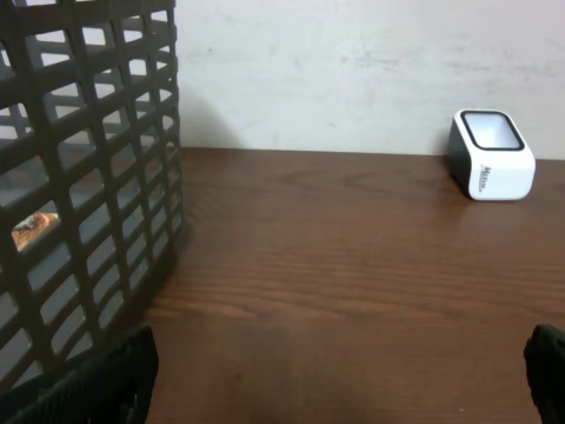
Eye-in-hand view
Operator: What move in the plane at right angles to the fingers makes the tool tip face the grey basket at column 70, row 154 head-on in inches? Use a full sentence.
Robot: Depth aside, aligning with the grey basket at column 70, row 154 needs a move of 5.2 inches left and 0.6 inches up.
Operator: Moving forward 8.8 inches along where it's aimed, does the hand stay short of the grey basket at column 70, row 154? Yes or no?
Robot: no
